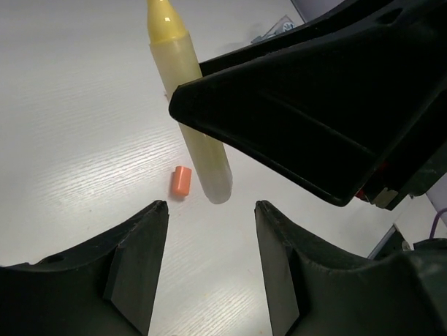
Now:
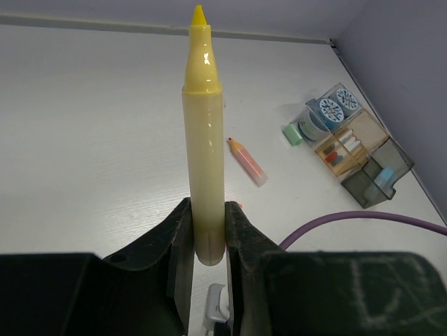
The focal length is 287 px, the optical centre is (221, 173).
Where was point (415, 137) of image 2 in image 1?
hidden
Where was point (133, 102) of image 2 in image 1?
[35, 51]
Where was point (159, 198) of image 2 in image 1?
[92, 173]
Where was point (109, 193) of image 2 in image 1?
[23, 177]
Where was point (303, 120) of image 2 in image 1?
hidden
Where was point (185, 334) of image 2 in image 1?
on the gripper
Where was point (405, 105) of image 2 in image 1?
hidden
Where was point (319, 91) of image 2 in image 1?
[264, 25]
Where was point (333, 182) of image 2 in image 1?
hidden
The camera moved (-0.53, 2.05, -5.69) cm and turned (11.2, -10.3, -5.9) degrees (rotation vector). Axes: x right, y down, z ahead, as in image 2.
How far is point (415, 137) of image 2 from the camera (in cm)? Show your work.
In image 1: hidden, so can't triangulate
Depth ≈ 74.6 cm
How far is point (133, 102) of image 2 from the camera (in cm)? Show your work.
In image 1: (35, 51)
Lens distortion: small
With the camera's turn undone = (35, 51) rotated by (-11.2, 10.3, 5.9) degrees = (118, 107)
Disparity in x = 118 − 133 = -15 px
Pixels from centre = 118 − 221 = -103 px
Depth = (focal length × move right − pixels from centre × move ahead) / disparity = (287 × (-0.53) − (-103) × (-5.69)) / (-15) = (-152.11 − 586.07) / (-15) = -738.18 / (-15) = 49.2 cm
